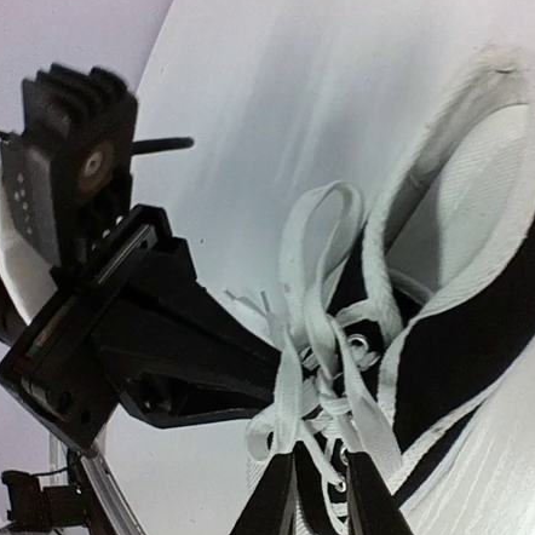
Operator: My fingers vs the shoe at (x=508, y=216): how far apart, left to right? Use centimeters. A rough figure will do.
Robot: The lateral move that lines the hand up with the shoe at (x=508, y=216) is 4 cm to the right.
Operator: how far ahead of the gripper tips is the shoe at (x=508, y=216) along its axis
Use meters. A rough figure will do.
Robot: The remaining forward travel before the fingers are even with the shoe at (x=508, y=216) is 0.02 m.
